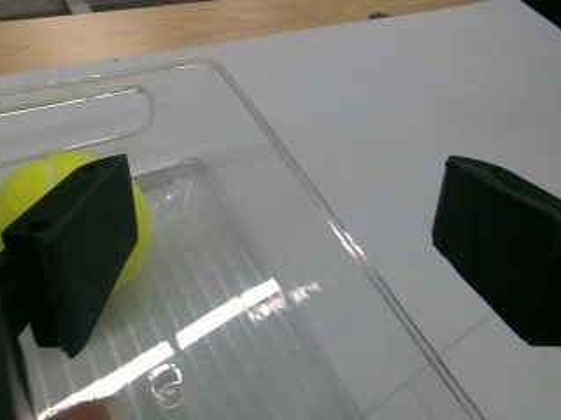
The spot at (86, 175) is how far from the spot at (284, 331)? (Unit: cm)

14.3

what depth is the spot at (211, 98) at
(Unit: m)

0.228

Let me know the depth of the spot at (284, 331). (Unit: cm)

19.9

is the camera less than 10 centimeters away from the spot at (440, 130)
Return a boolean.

False

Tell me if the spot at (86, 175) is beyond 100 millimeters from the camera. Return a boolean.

False

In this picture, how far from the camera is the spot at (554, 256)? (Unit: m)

0.071

